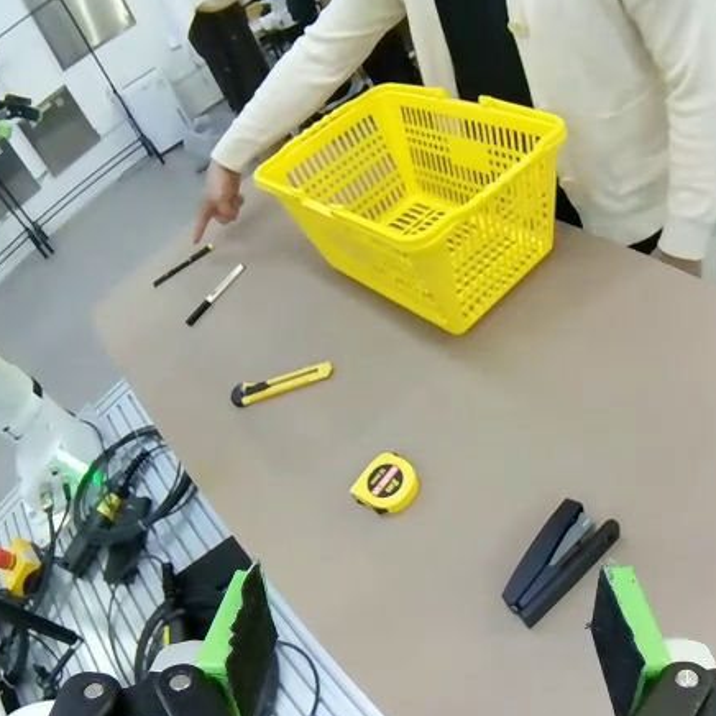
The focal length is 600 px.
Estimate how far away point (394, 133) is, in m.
0.836
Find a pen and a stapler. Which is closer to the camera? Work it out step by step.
Pen: pixel (207, 302), depth ≈ 91.8 cm
Stapler: pixel (569, 544), depth ≈ 51.2 cm
Compare the depths: 51.2 < 91.8
Answer: stapler
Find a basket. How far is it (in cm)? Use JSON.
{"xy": [422, 191], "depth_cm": 89.9}
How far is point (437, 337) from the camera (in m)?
0.734
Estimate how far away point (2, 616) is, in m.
0.575
